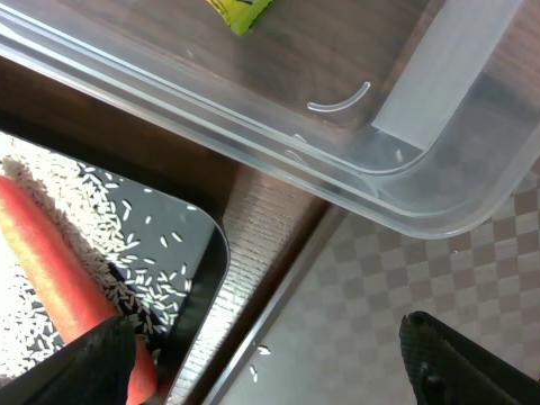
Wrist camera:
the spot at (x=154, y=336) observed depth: 21.5 cm
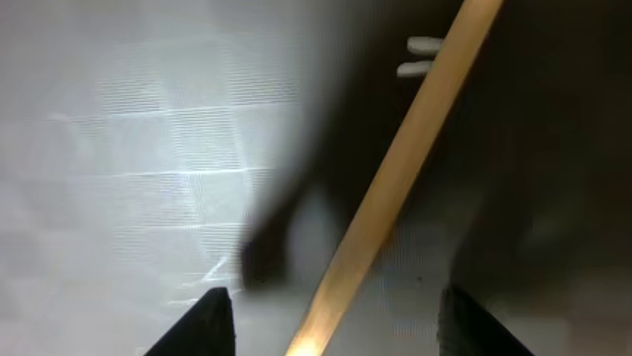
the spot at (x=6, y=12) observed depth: 8.1 cm
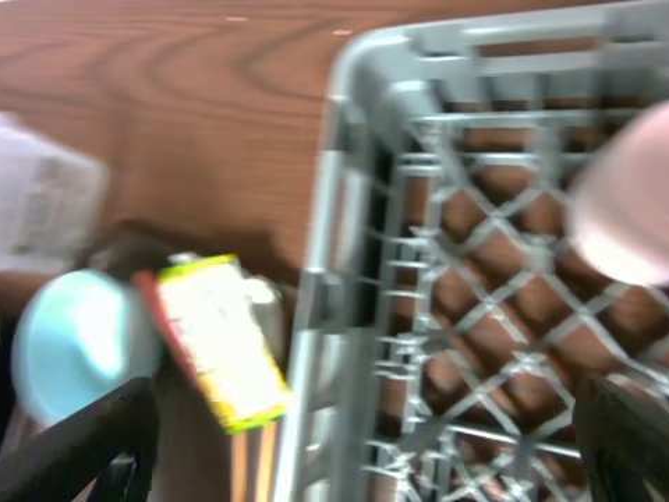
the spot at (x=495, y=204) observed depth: 29.1 cm
